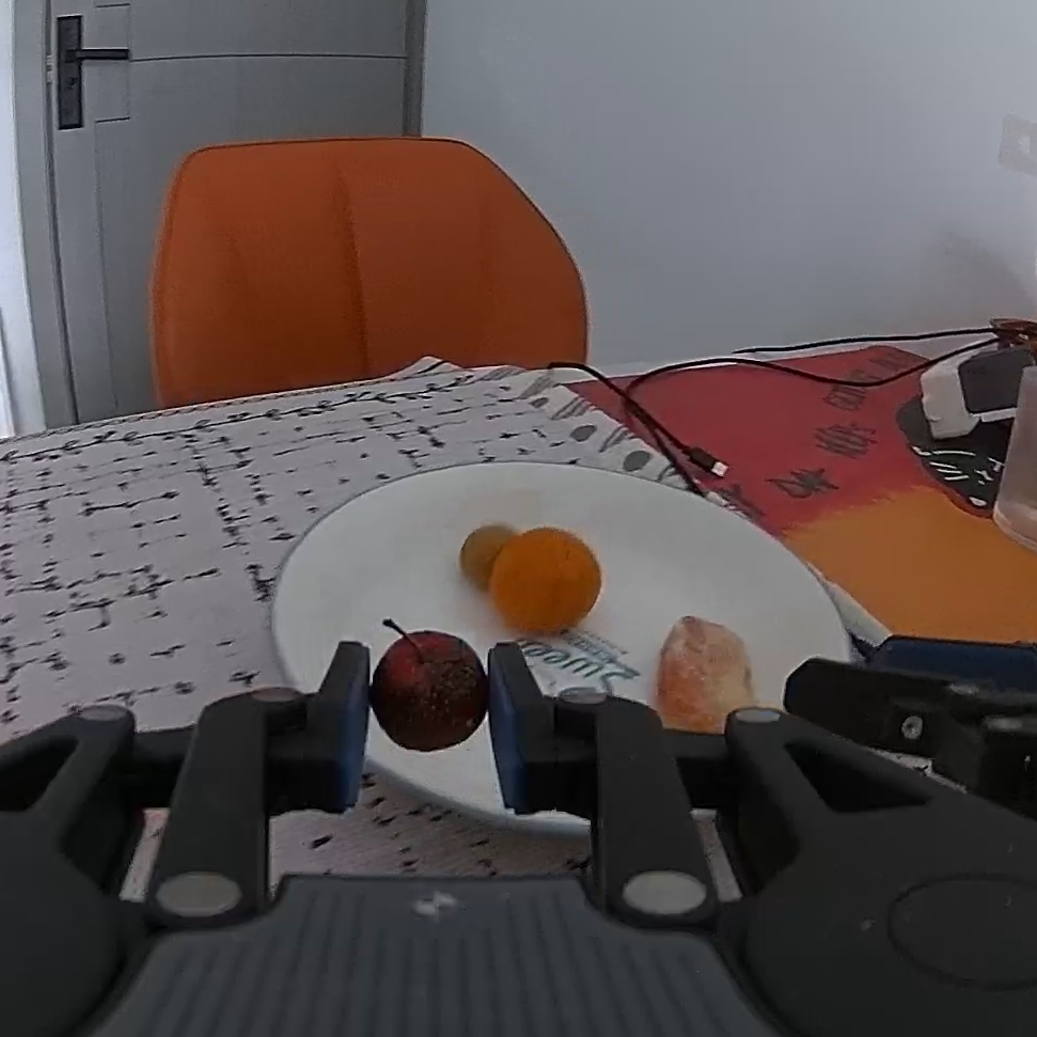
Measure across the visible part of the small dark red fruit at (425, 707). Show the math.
Real span ≈ 2.2 cm
Endpoints: (416, 751), (443, 632)
Apparent span = √((443 − 416)² + (751 − 632)²) = 122 px
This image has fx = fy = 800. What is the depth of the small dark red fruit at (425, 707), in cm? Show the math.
Distance from the camera = focal length × real span / apparent span = 800 × 2.2 / 122 = 14.4 cm
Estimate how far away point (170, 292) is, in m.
0.64
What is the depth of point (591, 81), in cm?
116.2
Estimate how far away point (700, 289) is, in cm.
106.3
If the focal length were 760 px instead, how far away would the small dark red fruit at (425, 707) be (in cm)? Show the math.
Distance from the camera = focal length × real span / apparent span = 760 × 2.2 / 122 = 13.7 cm
